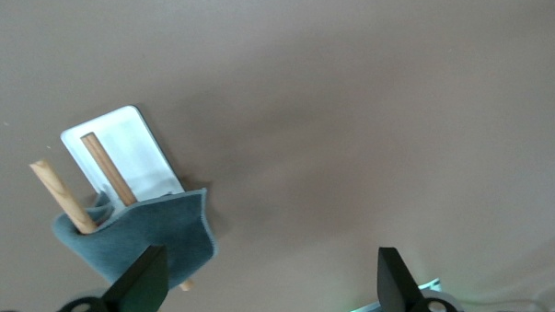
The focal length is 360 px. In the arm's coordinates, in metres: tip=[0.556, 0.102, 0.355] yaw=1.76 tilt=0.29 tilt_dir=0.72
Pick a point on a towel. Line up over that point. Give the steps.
Towel: at (138, 239)
Spot straight below the gripper: (251, 81)
Gap right in the image ≈ -0.146 m
Gap up in the image ≈ -0.157 m
Image right, in the arm's axes = (cos(yaw), sin(yaw)) = (cos(1.76), sin(1.76)) = (-0.188, 0.982)
Image up, in the arm's axes = (-sin(yaw), cos(yaw)) = (-0.982, -0.188)
Move = gap right × image right + gap up × image up = -0.146 × (-0.188, 0.982) + (-0.157) × (-0.982, -0.188) = (0.182, -0.114) m
New position = tip + move = (0.556, 0.102) + (0.182, -0.114) = (0.738, -0.012) m
Length of the move = √(0.182² + (-0.114)²) = 0.215 m
Lined up already (within 0.02 m)? 0.215 ≥ 0.02, so no
